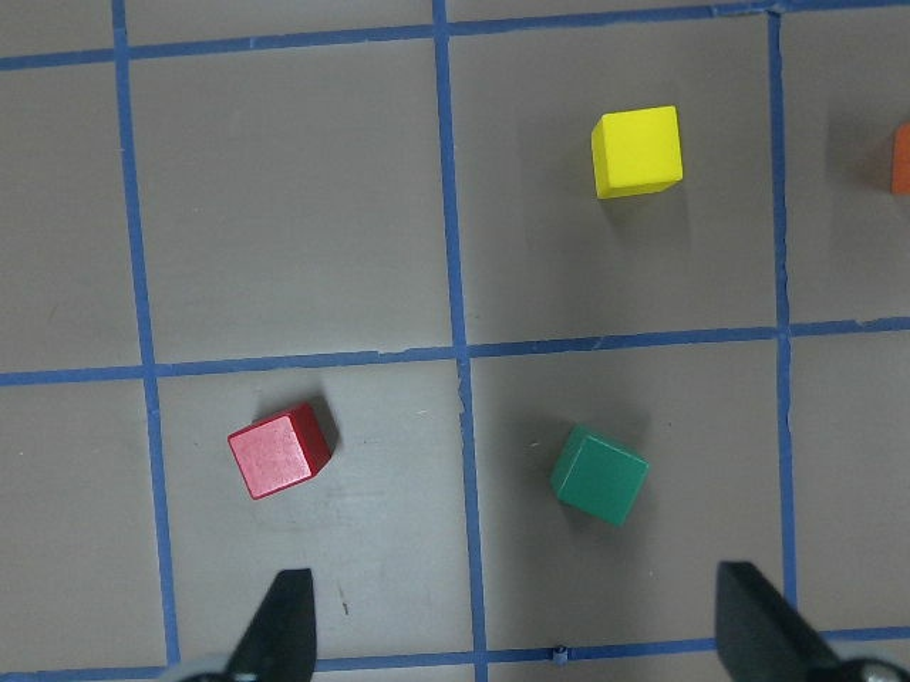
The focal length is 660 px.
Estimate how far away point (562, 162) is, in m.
0.488
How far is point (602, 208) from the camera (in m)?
0.490
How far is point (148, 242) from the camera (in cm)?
49.8
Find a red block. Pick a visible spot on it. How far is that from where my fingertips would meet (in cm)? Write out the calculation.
Where the fingertips would meet: pixel (509, 579), depth ≈ 16.0 cm
Red block: pixel (282, 451), depth ≈ 45.5 cm
Forward = object depth - fingertip depth = 45.5 - 16.0 = 29.5 cm
Right of the fingertips ≈ -13.6 cm
Down from the fingertips ≈ 1.9 cm
Distance = sqrt(forward^2 + right^2 + down^2) = sqrt(29.5^2 + (-13.6)^2 + 1.9^2) = 32.5 cm
